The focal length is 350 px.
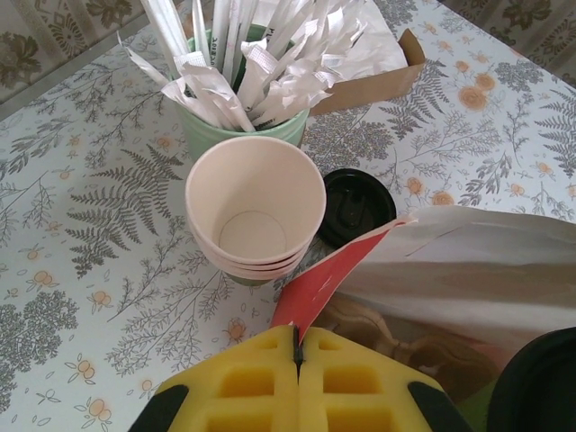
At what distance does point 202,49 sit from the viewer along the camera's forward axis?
0.261 meters

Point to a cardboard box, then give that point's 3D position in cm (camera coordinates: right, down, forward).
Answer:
(378, 83), at (10.5, -16.1, 42.1)

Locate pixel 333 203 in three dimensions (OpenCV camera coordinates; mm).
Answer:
(45, -14, 374)

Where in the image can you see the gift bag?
(468, 270)

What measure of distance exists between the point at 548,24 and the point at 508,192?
314mm

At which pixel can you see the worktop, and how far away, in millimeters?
(81, 297), 333 millimeters

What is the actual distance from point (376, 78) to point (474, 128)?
0.526ft

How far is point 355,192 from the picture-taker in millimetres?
386

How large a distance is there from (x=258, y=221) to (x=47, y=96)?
0.999 feet

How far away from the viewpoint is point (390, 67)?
424mm

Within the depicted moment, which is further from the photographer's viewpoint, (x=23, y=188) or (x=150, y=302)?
(x=23, y=188)

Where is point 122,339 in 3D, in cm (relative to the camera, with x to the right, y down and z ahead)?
(-15.7, 11.5, 32.4)

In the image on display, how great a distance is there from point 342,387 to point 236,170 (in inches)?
8.11

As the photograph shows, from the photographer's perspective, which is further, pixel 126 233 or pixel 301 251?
pixel 126 233

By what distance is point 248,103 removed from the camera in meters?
0.220

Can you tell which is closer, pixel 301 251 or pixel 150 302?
pixel 301 251

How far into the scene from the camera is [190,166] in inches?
15.59

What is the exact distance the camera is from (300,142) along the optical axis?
310mm

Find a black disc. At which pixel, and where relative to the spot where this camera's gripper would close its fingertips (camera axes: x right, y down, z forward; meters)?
(357, 207), offset (0.071, -0.044, 0.289)

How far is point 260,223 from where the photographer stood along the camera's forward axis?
0.327 meters

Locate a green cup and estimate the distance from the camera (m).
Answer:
(205, 132), 0.243 m

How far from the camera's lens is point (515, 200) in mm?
431
